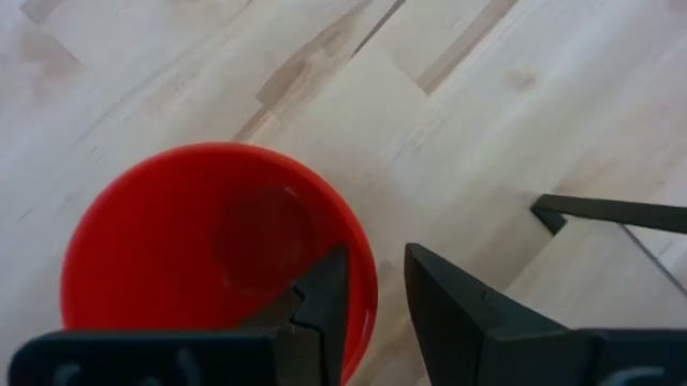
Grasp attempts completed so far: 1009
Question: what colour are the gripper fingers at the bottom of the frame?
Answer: Black

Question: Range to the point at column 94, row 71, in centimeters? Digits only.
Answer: 17.5

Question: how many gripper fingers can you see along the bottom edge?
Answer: There are two gripper fingers.

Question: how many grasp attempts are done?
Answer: 1009 grasp attempts

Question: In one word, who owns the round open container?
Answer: Unknown

